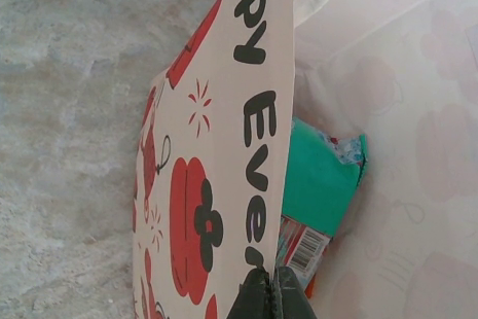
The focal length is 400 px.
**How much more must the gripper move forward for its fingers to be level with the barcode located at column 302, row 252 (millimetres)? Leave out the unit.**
144

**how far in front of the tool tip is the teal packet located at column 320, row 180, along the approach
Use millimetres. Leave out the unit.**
163

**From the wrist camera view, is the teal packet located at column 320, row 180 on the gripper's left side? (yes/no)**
no

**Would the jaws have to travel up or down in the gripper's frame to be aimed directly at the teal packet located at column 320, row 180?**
down

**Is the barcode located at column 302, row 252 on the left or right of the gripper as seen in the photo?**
right

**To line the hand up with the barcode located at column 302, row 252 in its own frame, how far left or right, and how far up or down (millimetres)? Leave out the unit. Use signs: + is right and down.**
(24, 117)

